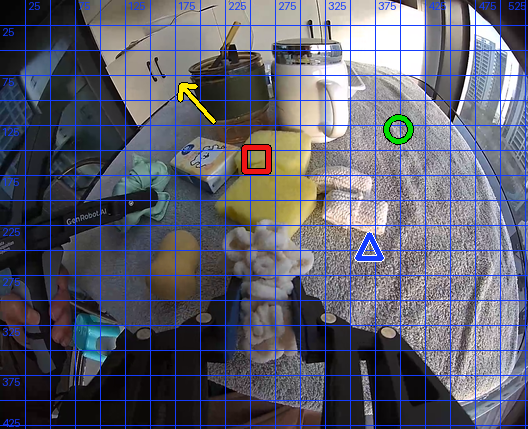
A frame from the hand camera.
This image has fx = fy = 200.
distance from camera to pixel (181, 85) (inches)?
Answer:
28.8 in.
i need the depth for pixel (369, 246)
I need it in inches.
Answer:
5.7 in.
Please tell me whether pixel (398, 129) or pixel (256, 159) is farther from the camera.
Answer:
Pixel (398, 129).
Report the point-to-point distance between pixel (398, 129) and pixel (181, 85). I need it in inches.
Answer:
37.6 in.
